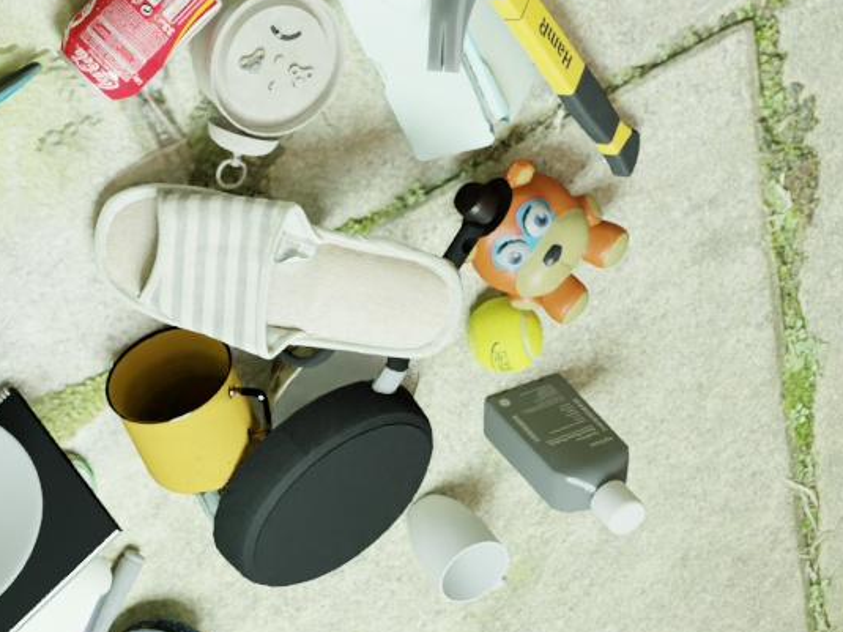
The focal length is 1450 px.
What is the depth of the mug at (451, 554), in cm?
135.6
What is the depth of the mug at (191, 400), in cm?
112.0
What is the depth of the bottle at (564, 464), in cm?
128.8
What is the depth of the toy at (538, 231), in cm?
119.4
